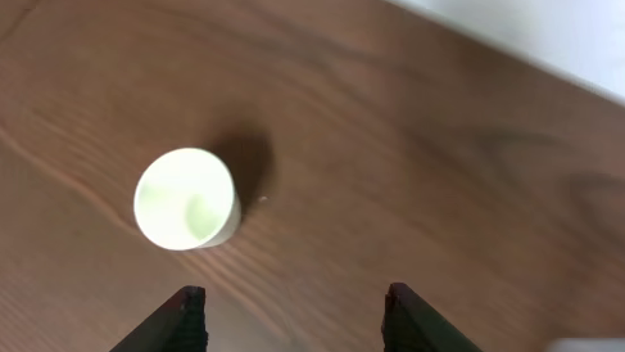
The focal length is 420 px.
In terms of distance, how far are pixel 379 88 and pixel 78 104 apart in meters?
0.320

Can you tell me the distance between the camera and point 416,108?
0.418 m

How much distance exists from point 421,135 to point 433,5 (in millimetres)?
136

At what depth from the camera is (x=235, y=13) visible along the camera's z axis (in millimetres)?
455

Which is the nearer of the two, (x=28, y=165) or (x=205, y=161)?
(x=205, y=161)

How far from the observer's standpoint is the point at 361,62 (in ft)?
1.422

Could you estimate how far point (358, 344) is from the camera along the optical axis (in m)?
0.362

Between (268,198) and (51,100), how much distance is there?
266mm

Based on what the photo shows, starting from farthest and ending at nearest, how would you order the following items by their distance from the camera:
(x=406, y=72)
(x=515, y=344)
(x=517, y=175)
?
(x=406, y=72) → (x=517, y=175) → (x=515, y=344)

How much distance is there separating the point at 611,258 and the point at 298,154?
0.946 feet

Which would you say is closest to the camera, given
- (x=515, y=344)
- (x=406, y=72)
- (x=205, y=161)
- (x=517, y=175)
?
(x=205, y=161)

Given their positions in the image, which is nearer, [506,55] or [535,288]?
[535,288]

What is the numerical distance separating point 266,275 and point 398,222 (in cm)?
12.9

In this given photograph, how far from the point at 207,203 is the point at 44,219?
16.8 cm

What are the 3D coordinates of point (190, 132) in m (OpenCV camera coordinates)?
(-0.125, -0.044, 0.418)

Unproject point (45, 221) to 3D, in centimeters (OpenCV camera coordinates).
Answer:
(-26.5, 4.5, 39.6)

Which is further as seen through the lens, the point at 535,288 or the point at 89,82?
the point at 89,82

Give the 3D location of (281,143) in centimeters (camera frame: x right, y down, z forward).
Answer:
(-3.1, -3.3, 41.2)

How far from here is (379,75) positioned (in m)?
0.429

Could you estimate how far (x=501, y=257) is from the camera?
379 mm

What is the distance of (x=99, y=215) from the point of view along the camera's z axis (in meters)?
0.397

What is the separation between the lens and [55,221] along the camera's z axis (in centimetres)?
39.6

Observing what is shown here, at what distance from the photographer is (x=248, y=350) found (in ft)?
1.189
